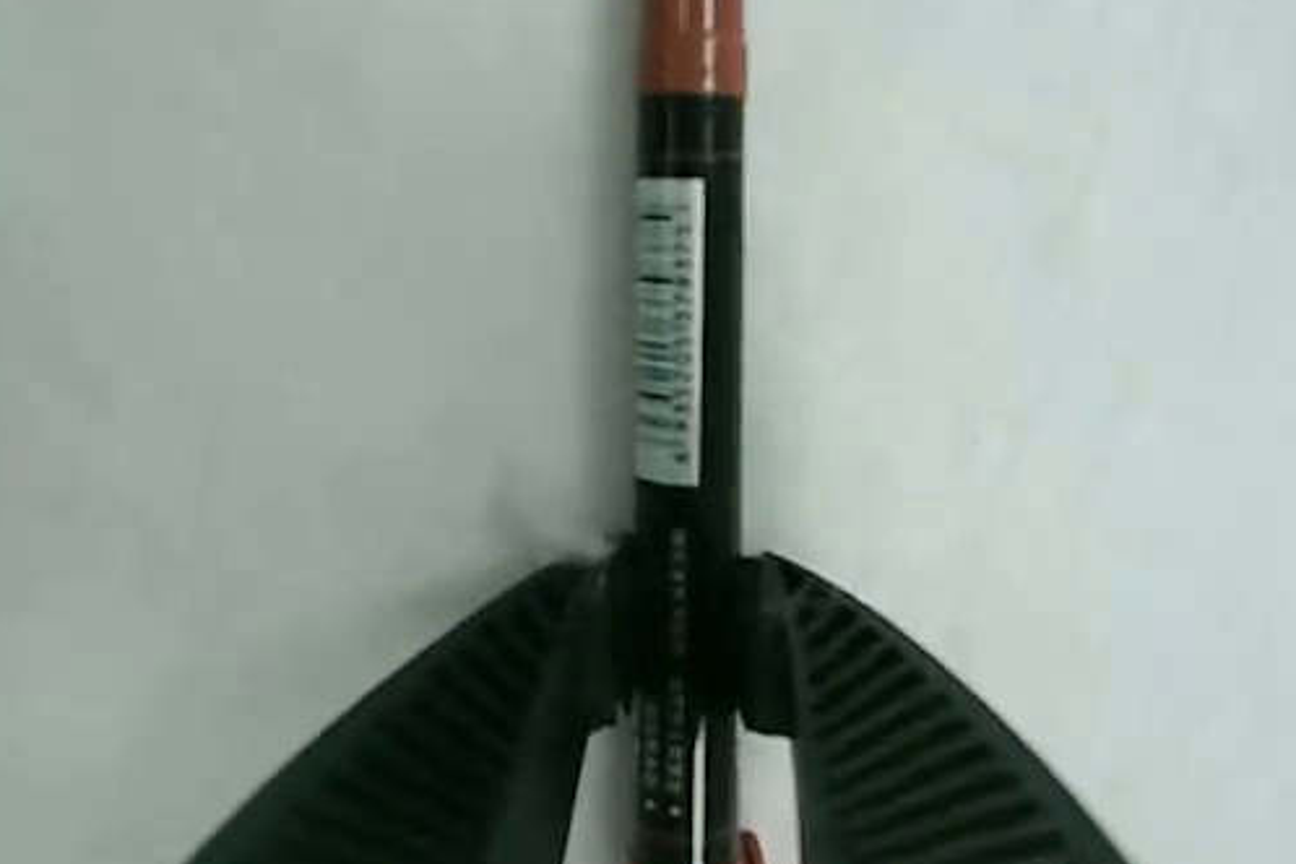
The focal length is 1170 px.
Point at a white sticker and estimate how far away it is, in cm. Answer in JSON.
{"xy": [672, 326], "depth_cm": 12.7}
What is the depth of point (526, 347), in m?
0.130
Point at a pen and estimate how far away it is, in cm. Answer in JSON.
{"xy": [696, 118], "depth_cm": 12.5}
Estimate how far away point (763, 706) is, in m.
0.116
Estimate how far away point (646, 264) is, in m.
0.128
